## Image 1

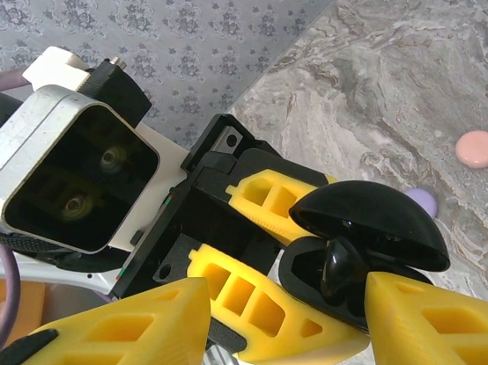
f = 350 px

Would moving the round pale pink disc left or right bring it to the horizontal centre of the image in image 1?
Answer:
left
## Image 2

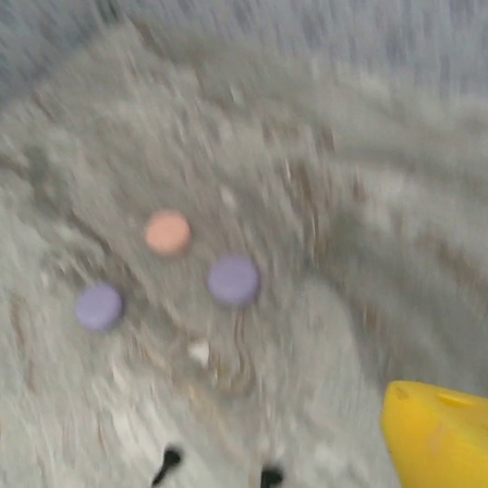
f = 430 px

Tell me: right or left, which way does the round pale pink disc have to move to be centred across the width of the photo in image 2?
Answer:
right
